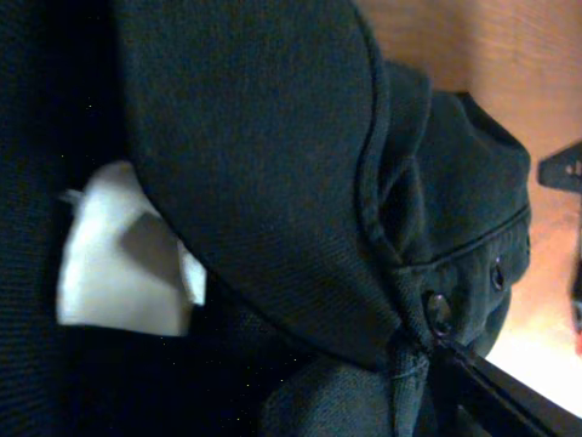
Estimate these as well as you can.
From the lens, point x=30, y=200 is about 7.5 centimetres away.
A string stretched from point x=21, y=391 to point x=35, y=363 would measure 0.5 centimetres.
Looking at point x=569, y=260 and point x=35, y=363, the one further back is point x=569, y=260.
The depth of point x=570, y=296 is 50.4 centimetres.
Point x=52, y=78 is at a depth of 7.6 centimetres.
